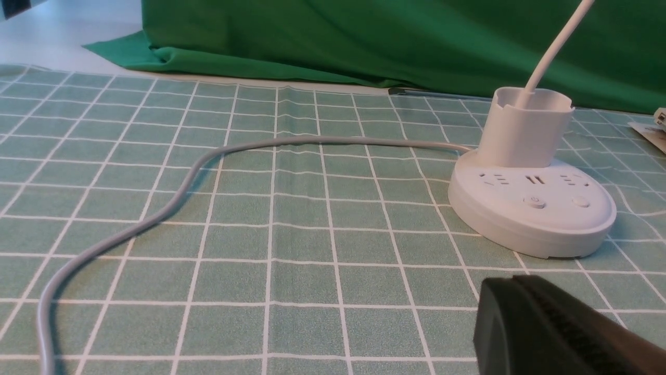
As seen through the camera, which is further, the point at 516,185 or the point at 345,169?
the point at 345,169

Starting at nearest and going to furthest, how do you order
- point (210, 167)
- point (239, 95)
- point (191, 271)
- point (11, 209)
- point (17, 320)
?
point (17, 320), point (191, 271), point (11, 209), point (210, 167), point (239, 95)

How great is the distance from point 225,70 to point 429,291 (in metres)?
0.417

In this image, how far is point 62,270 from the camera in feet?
1.015

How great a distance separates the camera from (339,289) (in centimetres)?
32.4

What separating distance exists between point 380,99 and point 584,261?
1.043ft

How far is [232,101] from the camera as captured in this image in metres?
0.556

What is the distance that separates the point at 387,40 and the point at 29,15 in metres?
0.566

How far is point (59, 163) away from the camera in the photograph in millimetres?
413

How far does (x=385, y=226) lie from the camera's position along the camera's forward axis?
0.387 metres

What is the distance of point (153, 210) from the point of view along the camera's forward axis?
37.3cm

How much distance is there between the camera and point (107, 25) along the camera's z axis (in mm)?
731

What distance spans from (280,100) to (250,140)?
10.6 centimetres

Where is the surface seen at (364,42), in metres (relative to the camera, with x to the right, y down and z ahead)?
(0.038, -0.197, 0.616)

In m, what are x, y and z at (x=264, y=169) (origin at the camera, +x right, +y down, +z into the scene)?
(-0.066, -0.022, 0.441)

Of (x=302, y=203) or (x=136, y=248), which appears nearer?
(x=136, y=248)

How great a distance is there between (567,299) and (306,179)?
0.343 metres

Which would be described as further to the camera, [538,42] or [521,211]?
[538,42]

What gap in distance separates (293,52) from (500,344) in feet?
1.887

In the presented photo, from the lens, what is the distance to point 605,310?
0.334m

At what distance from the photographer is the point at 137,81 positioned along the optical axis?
573 mm

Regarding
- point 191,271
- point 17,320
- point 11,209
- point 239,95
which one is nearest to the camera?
point 17,320

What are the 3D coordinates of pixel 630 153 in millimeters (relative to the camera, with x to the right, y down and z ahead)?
(340, -46, 544)
